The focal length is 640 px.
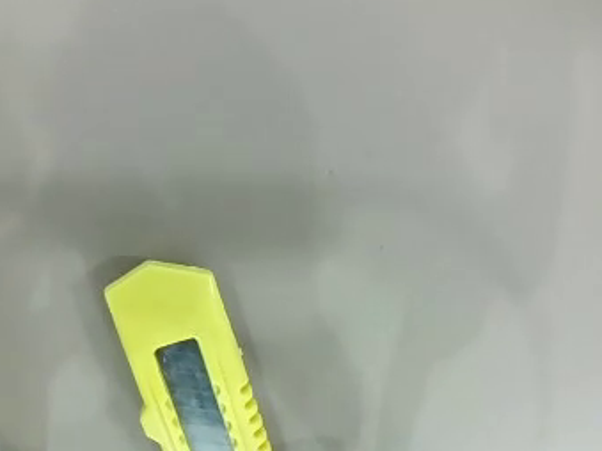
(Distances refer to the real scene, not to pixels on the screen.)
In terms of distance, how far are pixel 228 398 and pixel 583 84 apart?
0.114m

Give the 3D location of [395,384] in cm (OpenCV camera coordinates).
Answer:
(2.4, 3.8, 15.4)

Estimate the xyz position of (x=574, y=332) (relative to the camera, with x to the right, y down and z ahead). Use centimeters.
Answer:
(7.6, 2.7, 16.5)

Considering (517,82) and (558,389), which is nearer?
(517,82)

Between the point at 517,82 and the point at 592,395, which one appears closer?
the point at 517,82

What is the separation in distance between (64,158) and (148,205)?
2.0 cm

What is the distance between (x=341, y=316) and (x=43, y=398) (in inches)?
2.77

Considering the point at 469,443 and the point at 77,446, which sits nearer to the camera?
the point at 77,446

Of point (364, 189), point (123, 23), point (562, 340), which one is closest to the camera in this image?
point (123, 23)

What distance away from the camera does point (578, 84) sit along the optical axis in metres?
0.148

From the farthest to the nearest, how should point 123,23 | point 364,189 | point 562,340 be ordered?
point 562,340, point 364,189, point 123,23

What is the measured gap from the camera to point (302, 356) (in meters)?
0.145

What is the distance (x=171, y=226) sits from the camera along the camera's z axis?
131 mm

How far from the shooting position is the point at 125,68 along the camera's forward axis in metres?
0.122

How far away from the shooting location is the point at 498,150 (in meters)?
0.146

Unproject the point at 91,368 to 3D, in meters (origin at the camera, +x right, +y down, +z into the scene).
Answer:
(-0.046, 0.031, 0.133)

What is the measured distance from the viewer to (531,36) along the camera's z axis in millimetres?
142

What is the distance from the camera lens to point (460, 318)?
0.154 m

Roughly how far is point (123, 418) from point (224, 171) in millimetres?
60

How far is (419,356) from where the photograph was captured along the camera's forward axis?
15.3 cm

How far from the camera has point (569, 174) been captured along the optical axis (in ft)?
0.502

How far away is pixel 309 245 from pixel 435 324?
38mm

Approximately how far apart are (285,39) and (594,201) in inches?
3.51
